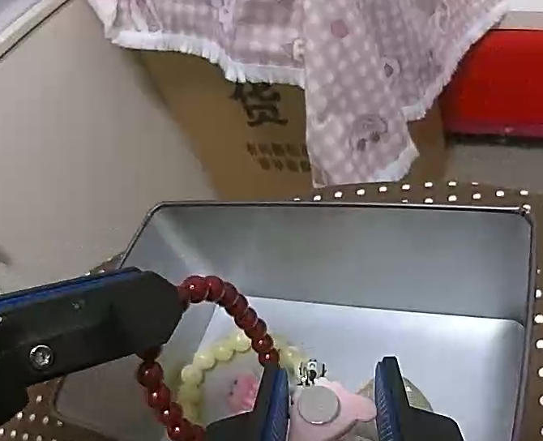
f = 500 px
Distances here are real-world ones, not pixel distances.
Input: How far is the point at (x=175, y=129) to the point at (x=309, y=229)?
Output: about 918 mm
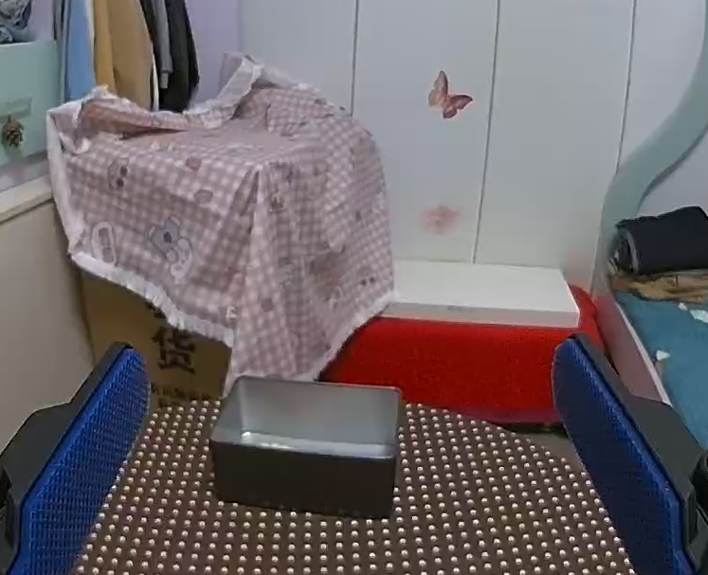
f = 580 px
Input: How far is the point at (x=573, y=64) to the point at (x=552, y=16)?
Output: about 152 mm
